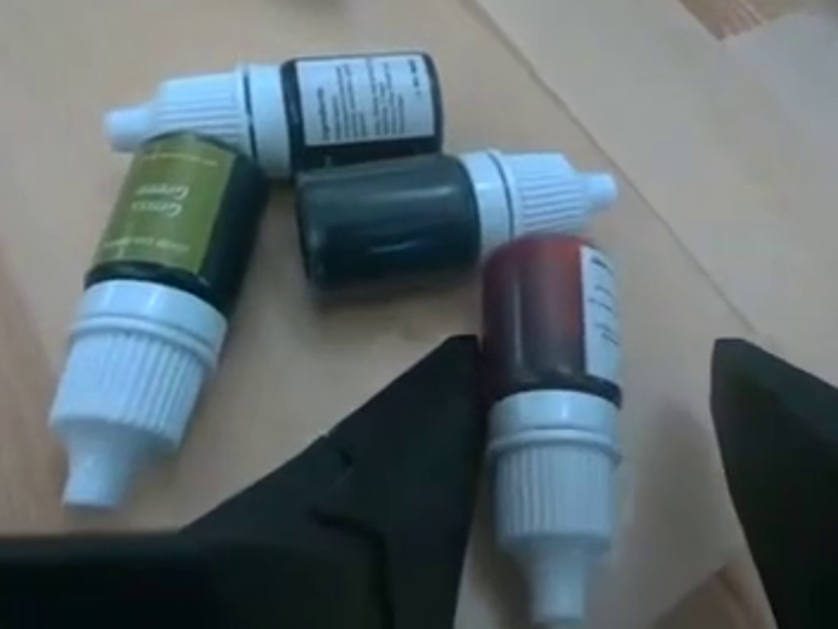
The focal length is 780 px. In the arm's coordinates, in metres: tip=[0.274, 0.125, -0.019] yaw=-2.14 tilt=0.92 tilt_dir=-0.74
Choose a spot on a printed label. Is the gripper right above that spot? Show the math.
Printed label: at (371, 100)
Spot straight below the gripper: (595, 366)
Error right in the picture ≈ -0.036 m
Error up in the picture ≈ 0.034 m
Picture right, in the arm's axes = (cos(yaw), sin(yaw)) = (cos(-2.14), sin(-2.14)) = (-0.539, -0.842)
Picture up, in the arm's axes = (-sin(yaw), cos(yaw)) = (0.842, -0.539)
Move = error right · picture right + error up · picture up = -0.036 · (-0.539, -0.842) + 0.034 · (0.842, -0.539) = (0.048, 0.012) m
Target = tip + move = (0.274, 0.125) + (0.048, 0.012) = (0.322, 0.137) m
Distance to move = √(0.048² + 0.012²) = 0.049 m
Lined up (within 0.02 m)? 0.049 ≥ 0.02, so no
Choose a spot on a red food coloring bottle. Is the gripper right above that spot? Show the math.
Red food coloring bottle: at (549, 395)
Spot straight below the gripper: (595, 366)
Error right in the picture ≈ -0.011 m
Error up in the picture ≈ -0.009 m
Picture right, in the arm's axes = (cos(yaw), sin(yaw)) = (cos(-2.14), sin(-2.14)) = (-0.539, -0.842)
Picture up, in the arm's axes = (-sin(yaw), cos(yaw)) = (0.842, -0.539)
Move = error right · picture right + error up · picture up = -0.011 · (-0.539, -0.842) + (-0.009) · (0.842, -0.539) = (-0.002, 0.014) m
Target = tip + move = (0.274, 0.125) + (-0.002, 0.014) = (0.272, 0.139) m
Distance to move = √((-0.002)² + 0.014²) = 0.014 m
Lined up (within 0.02 m)? 0.014 < 0.02, so yes
